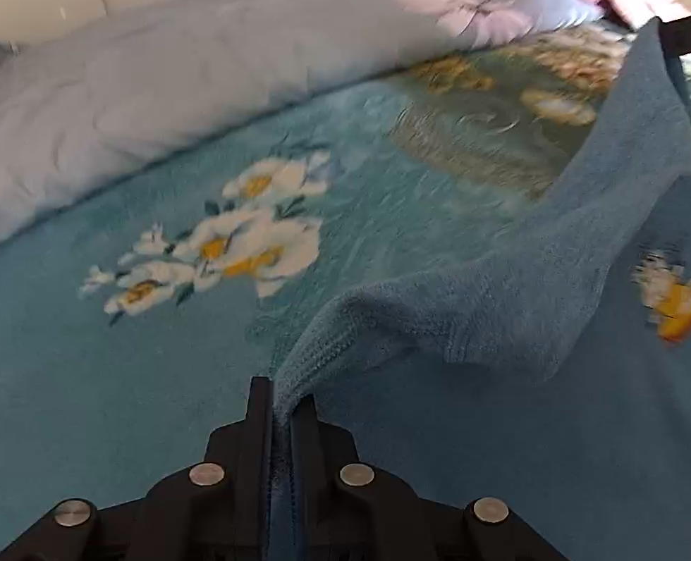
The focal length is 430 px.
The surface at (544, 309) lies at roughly 13.4 cm from the camera.
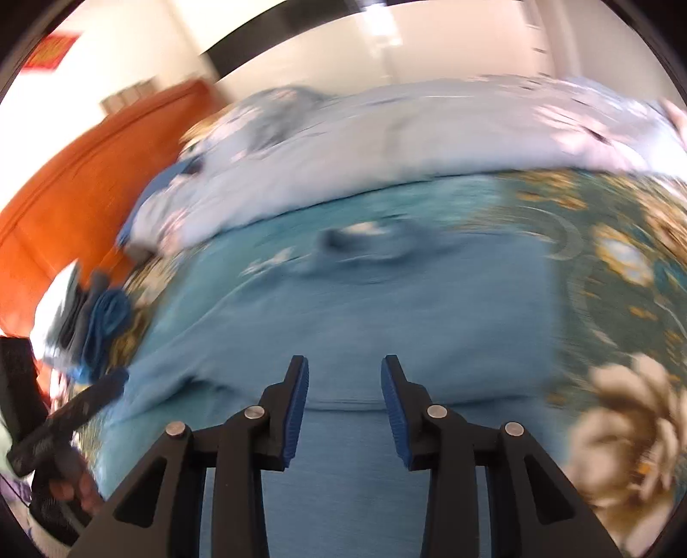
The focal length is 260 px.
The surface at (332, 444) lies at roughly 16.7 cm from the camera.
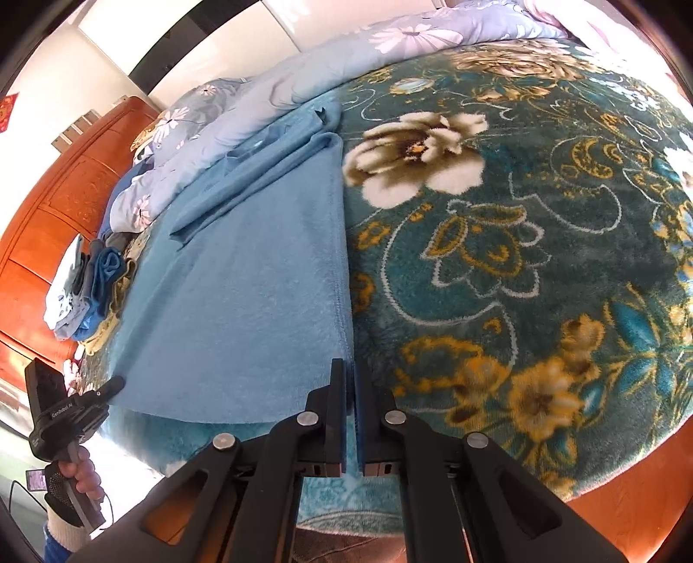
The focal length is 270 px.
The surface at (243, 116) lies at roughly 50.2 cm from the camera.
